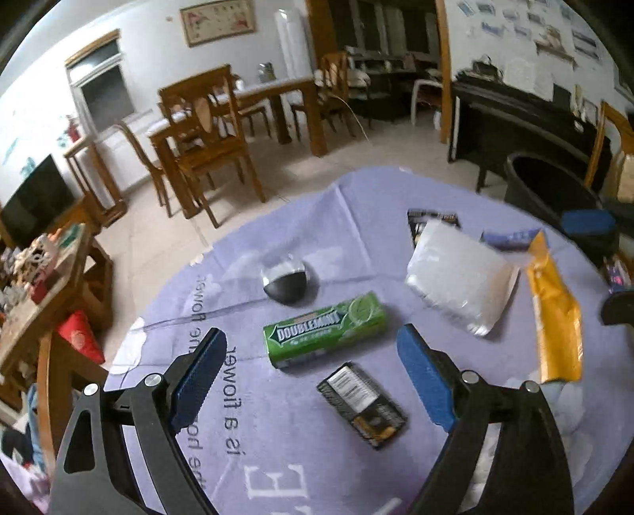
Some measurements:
Express the location of the white padded mailer relative to the camera as a 3D vector in meters, with the axes being x right, y down, z forward.
(0.113, 0.009, 0.160)
Determine the 3D coordinates of the small black packet in the camera frame, defined as x right, y down, z forward, and express them in meters.
(0.031, 0.085, 0.131)
Provide the 3D position vector of the green Doublemint pack in the camera's frame, axes x right, y down, z forward, in meters.
(0.009, 0.040, 0.151)
quick one: x, y, z of the blue wrapper from the camera in meters? axes x right, y down, z forward.
(0.199, -0.026, 0.190)
